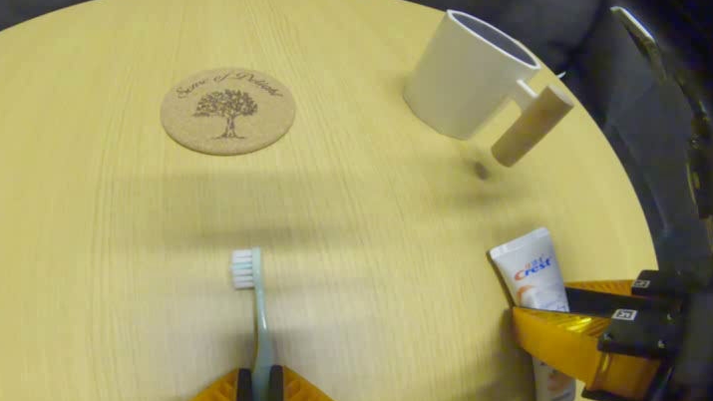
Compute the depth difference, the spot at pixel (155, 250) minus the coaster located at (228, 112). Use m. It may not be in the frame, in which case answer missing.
-0.059 m
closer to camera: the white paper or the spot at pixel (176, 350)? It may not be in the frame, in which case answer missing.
missing
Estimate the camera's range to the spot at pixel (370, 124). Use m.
0.241 m
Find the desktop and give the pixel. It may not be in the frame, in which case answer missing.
(21, 228)
